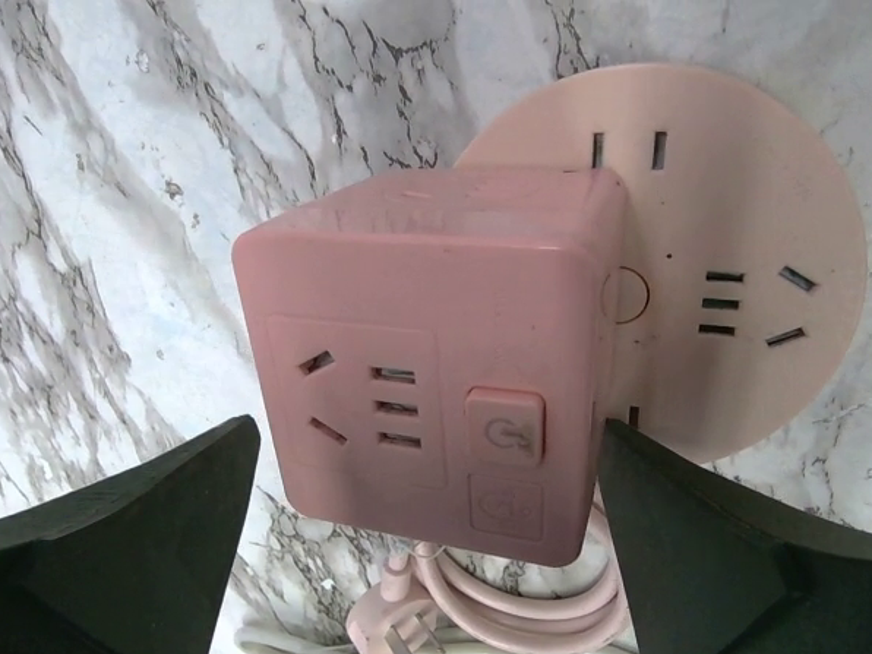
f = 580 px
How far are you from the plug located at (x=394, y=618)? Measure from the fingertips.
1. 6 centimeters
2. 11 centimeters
2. 11 centimeters
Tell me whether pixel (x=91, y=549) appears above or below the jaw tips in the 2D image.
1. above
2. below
2. below
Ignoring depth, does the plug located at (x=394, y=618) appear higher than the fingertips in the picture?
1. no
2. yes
1. no
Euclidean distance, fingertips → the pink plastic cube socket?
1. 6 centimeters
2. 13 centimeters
1. 6 centimeters
